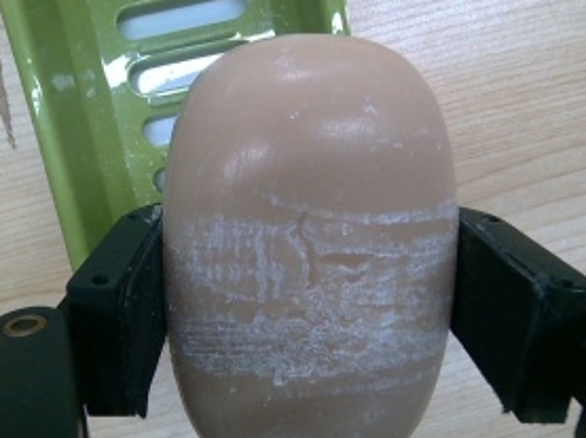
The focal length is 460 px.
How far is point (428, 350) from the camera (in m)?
0.086
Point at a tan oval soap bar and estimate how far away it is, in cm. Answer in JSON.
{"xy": [312, 202], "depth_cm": 7.7}
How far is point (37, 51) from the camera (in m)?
0.125
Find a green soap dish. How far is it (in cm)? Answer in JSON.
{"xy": [119, 37], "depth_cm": 15.2}
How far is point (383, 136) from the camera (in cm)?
7.8
